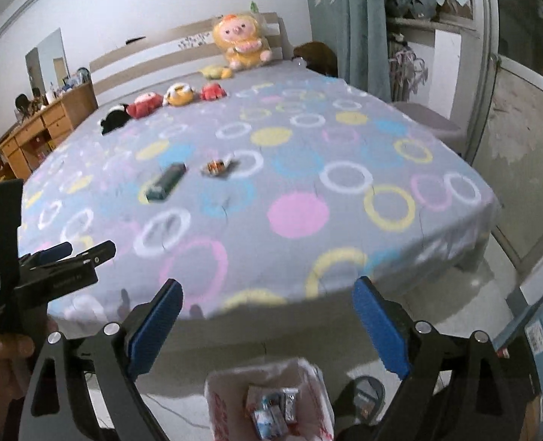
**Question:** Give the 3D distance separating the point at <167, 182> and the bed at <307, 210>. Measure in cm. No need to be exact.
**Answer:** Around 29 cm.

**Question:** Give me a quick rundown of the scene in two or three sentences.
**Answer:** It's a bedroom with a large bed under a grey sheet patterned with coloured circles and rings, with plush toys and a few small items on top. A wooden dresser with a mirror is at the left and a curtain and doorway are at the right. A pale open container with items in it sits on the tiled floor, and dark gripper parts with blue pads show at the bottom.

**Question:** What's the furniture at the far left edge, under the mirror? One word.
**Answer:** Dresser

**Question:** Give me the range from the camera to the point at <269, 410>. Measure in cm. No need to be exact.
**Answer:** Around 44 cm.

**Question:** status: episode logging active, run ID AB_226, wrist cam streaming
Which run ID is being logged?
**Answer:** AB_226

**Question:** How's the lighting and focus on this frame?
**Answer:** It's brightly and evenly lit, but a bit soft on fine detail.

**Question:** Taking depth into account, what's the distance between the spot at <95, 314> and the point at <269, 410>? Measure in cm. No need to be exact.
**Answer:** Around 46 cm.

